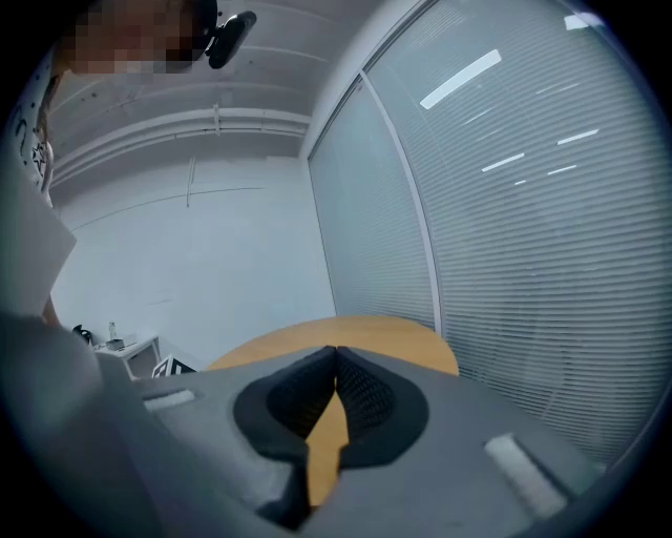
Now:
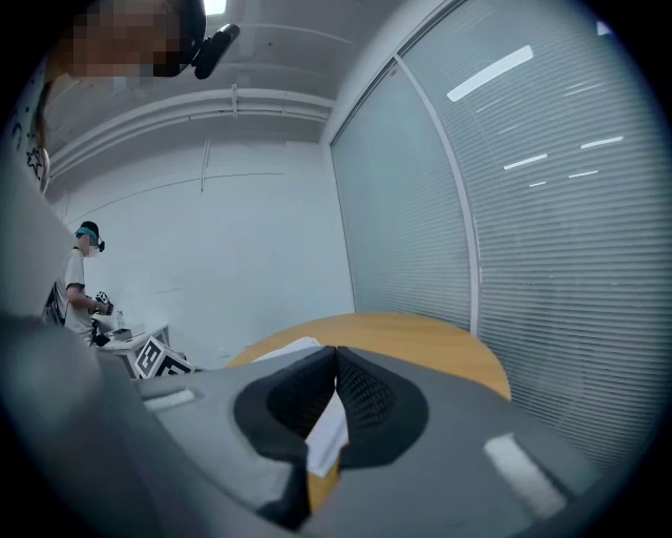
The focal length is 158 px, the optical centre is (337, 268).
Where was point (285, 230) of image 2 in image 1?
[266, 242]
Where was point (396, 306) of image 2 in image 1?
[370, 308]
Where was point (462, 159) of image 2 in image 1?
[416, 167]
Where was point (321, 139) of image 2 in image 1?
[300, 153]
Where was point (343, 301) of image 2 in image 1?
[323, 306]
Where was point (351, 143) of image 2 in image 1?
[325, 157]
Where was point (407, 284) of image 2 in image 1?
[377, 287]
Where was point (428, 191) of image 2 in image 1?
[389, 200]
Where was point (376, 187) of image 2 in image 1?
[346, 198]
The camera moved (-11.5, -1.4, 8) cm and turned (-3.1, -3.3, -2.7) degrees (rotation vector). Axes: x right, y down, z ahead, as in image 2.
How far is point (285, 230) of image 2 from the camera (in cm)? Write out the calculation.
Match in image 1: (266, 242)
Lens distortion: small
Corrected for the turn = (266, 242) rotated by (3.1, 3.3, 2.7) degrees = (277, 231)
Disparity in x = 277 − 285 = -8 px, too small to triangulate
Estimated depth ≈ 155.9 cm
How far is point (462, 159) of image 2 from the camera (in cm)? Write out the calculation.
Match in image 1: (416, 167)
Lens distortion: too large to triangulate
Estimated depth ≈ 50.3 cm
